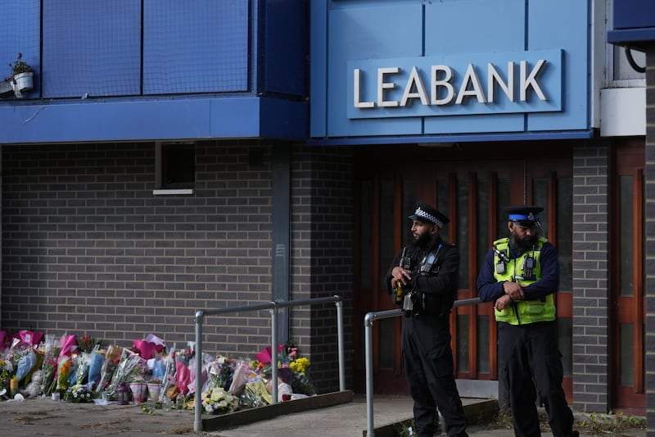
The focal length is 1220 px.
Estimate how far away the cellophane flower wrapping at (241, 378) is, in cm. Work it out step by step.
Edge pixels: (246, 362), (234, 395)
True span: about 31.2 cm
Span in pixels = sqrt((246 - 234)^2 + (395 - 362)^2) = 35 px
Distance from the camera = focal length * true span / span in pixels = 1220 * 31.2 / 35 = 1087.5 cm
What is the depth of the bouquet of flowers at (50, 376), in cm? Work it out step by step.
Edge pixels: (50, 358), (47, 395)
True span: about 37.4 cm
Span in pixels = sqrt((50 - 47)^2 + (395 - 358)^2) = 37 px
Distance from the camera = focal length * true span / span in pixels = 1220 * 37.4 / 37 = 1233.2 cm
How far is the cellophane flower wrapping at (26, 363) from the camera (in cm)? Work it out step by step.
Edge pixels: (36, 352), (15, 376)
True span: about 31.5 cm
Span in pixels = sqrt((36 - 15)^2 + (376 - 352)^2) = 32 px
Distance from the camera = focal length * true span / span in pixels = 1220 * 31.5 / 32 = 1200.9 cm
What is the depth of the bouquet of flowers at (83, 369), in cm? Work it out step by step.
Edge pixels: (85, 352), (80, 383)
True span: about 31.2 cm
Span in pixels = sqrt((85 - 80)^2 + (383 - 352)^2) = 31 px
Distance from the camera = focal length * true span / span in pixels = 1220 * 31.2 / 31 = 1227.9 cm
